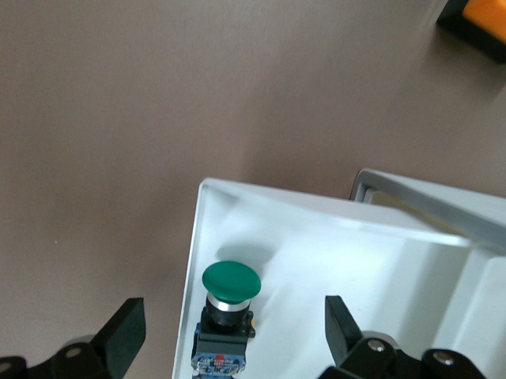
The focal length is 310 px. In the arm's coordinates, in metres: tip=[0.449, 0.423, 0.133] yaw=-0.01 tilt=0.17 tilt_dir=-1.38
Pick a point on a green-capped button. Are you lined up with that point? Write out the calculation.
Green-capped button: pixel (231, 280)
Going straight down, the gripper lands at: (235, 272)
Error right in the image ≈ -0.003 m
Error up in the image ≈ -0.003 m
Image right, in the arm's axes = (cos(yaw), sin(yaw)) = (cos(-0.01), sin(-0.01)) = (1.000, -0.010)
Image up, in the arm's axes = (-sin(yaw), cos(yaw)) = (0.010, 1.000)
Move = error right * image right + error up * image up = -0.003 * (1.000, -0.010) + (-0.003) * (0.010, 1.000) = (-0.003, -0.003) m
New position = tip + move = (0.449, 0.423) + (-0.003, -0.003) = (0.446, 0.420) m
Distance to move = sqrt((-0.003)^2 + (-0.003)^2) = 0.004 m
Lined up (within 0.02 m)? 0.004 < 0.02, so yes
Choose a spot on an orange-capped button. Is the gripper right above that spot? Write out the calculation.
Orange-capped button: pixel (485, 13)
Going straight down, the gripper lands at: (235, 272)
Error right in the image ≈ 0.177 m
Error up in the image ≈ 0.161 m
Image right, in the arm's axes = (cos(yaw), sin(yaw)) = (cos(-0.01), sin(-0.01)) = (1.000, -0.010)
Image up, in the arm's axes = (-sin(yaw), cos(yaw)) = (0.010, 1.000)
Move = error right * image right + error up * image up = 0.177 * (1.000, -0.010) + 0.161 * (0.010, 1.000) = (0.179, 0.159) m
New position = tip + move = (0.449, 0.423) + (0.179, 0.159) = (0.628, 0.582) m
Distance to move = sqrt(0.179^2 + 0.159^2) = 0.239 m
Lined up (within 0.02 m)? 0.239 >= 0.02, so no
